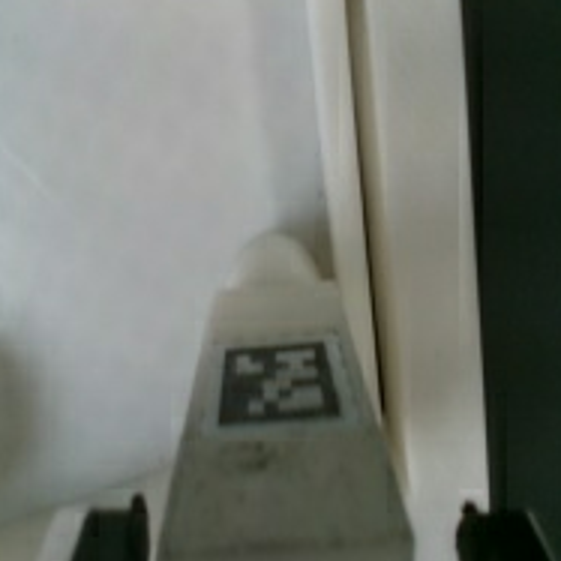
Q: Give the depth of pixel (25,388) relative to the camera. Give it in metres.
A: Roughly 0.143 metres
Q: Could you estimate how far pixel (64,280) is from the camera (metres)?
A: Roughly 0.139 metres
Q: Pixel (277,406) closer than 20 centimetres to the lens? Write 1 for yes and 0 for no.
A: 1
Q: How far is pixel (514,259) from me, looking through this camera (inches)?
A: Roughly 5.7 inches
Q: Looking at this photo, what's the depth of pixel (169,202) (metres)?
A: Roughly 0.136 metres
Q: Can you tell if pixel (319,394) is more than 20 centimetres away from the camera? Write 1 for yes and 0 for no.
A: 0
